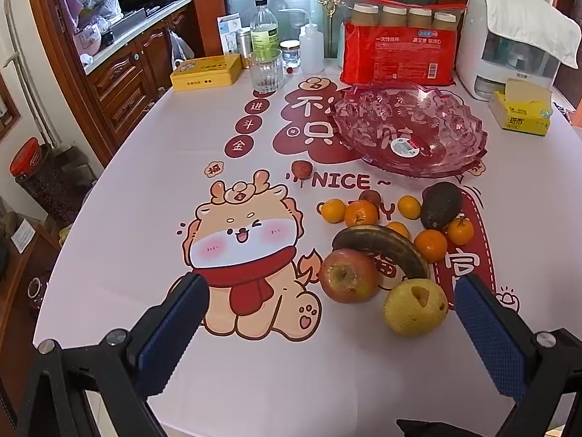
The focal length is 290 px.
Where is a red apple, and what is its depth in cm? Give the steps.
Location: (349, 277)
Edge pixels: (318, 275), (380, 275)
Size in the image = 380 − 318 = 62 px
True size ≈ 7.0 cm
Depth = focal length × true size / size in the image = 290 × 7.0 / 62 = 32.7 cm
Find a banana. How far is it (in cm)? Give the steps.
Location: (373, 238)
Edge pixels: (340, 230), (428, 264)
Size in the image = √((428 − 340)² + (264 − 230)²) = 94 px
True size ≈ 11.5 cm
Depth = focal length × true size / size in the image = 290 × 11.5 / 94 = 35.5 cm
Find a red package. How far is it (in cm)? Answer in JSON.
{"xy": [378, 53], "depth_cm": 60.2}
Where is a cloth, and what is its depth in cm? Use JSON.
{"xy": [518, 15], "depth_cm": 45.2}
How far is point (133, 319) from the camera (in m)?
0.309
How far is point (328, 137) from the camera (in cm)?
54.2
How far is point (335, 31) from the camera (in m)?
0.747
